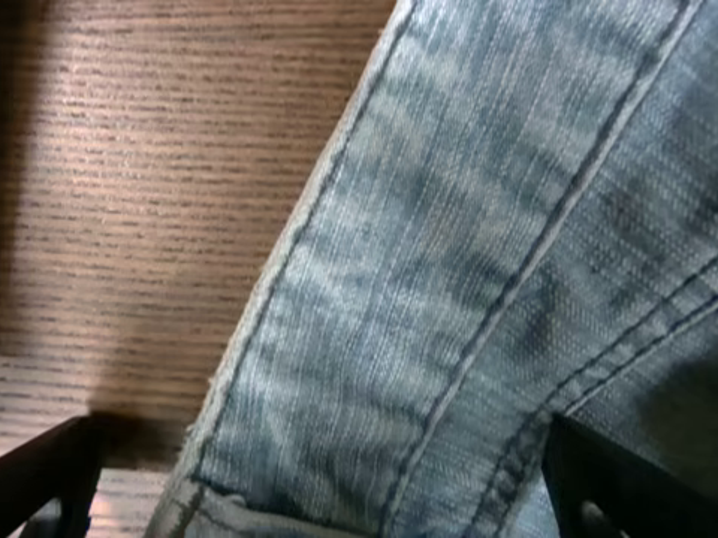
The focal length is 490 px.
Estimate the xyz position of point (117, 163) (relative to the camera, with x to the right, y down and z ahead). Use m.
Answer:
(-0.044, -0.019, 0.086)

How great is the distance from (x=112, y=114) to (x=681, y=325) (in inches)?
4.33

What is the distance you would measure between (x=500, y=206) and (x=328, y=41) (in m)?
0.042

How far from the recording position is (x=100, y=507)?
0.326 ft

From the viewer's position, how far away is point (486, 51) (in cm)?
8.0

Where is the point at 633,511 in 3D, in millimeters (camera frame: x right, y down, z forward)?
(39, 35, 72)

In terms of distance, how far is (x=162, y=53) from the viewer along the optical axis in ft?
0.274

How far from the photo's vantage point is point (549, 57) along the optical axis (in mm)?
80

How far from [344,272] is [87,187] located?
50mm

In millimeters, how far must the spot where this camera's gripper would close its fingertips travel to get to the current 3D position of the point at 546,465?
45

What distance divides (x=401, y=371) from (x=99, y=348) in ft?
0.195

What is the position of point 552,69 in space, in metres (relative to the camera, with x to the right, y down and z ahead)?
(0.031, -0.032, 0.081)

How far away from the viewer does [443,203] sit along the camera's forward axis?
0.275 feet

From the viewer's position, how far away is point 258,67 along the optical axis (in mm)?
85

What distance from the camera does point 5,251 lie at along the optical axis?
0.288ft

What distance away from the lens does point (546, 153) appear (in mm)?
83

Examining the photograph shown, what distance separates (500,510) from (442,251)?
54mm

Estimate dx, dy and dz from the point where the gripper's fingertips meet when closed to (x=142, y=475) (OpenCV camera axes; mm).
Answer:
(-38, 10, 4)

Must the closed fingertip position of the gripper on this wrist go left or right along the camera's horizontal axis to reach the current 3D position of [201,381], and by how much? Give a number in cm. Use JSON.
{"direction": "left", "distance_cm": 2.4}

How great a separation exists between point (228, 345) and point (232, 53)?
0.054 meters

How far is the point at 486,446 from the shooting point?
94 millimetres
